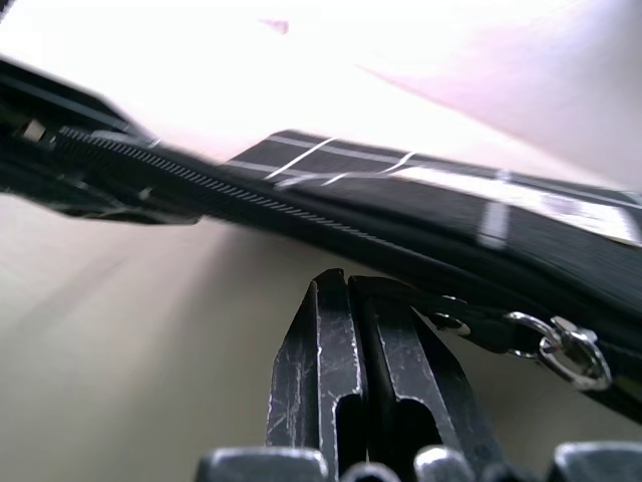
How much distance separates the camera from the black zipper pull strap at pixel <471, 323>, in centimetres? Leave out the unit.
7.4

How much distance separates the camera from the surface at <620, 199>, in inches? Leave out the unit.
3.7

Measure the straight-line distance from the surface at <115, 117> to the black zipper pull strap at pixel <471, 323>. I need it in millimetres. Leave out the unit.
113

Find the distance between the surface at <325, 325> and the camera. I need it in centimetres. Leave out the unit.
6.9

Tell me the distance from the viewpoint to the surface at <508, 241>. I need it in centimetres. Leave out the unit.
7.0

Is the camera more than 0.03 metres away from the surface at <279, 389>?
Yes

